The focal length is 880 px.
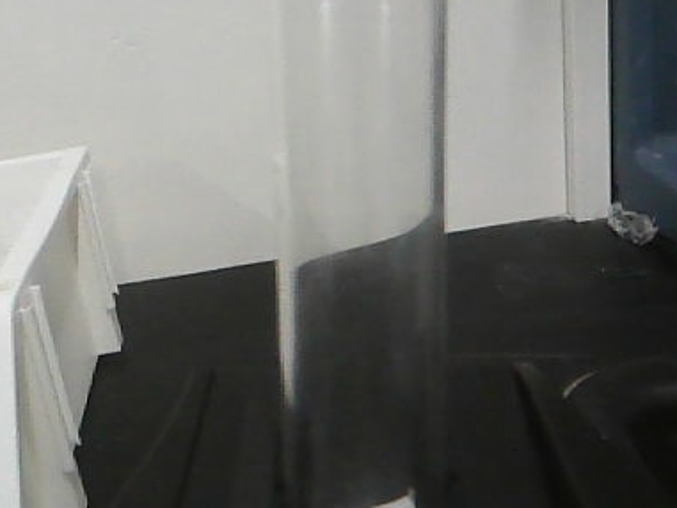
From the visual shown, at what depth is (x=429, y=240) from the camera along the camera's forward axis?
0.312 feet

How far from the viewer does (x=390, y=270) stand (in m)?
0.093

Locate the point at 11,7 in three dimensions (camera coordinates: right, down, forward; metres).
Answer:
(-0.185, -0.140, 0.503)

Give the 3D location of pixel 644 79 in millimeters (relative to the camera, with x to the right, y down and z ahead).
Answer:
(184, -106, 526)

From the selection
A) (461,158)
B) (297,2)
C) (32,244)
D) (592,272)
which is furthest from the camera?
(461,158)

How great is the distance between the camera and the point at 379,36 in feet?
0.289

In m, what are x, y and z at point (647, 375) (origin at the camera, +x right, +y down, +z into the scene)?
(0.144, 0.057, 0.416)

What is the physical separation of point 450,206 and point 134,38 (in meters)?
0.226

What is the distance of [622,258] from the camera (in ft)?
1.706

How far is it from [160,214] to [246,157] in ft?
0.214

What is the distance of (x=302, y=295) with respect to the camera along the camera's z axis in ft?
0.306

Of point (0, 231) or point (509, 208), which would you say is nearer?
point (0, 231)

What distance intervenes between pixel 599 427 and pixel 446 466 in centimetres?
31.5

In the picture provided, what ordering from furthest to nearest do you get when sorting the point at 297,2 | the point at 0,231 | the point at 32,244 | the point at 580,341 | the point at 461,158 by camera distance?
the point at 461,158 → the point at 0,231 → the point at 580,341 → the point at 32,244 → the point at 297,2

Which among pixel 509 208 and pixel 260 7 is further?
pixel 509 208

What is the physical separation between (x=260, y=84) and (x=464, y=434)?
1.513 feet

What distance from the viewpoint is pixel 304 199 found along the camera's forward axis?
0.091 m

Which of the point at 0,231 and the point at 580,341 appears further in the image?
the point at 0,231

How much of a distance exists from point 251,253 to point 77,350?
17.2cm

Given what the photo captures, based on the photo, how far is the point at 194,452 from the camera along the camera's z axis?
93 millimetres

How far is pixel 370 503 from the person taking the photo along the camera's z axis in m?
0.095

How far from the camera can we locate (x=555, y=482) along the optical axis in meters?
0.085

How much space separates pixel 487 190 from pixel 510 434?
495 millimetres
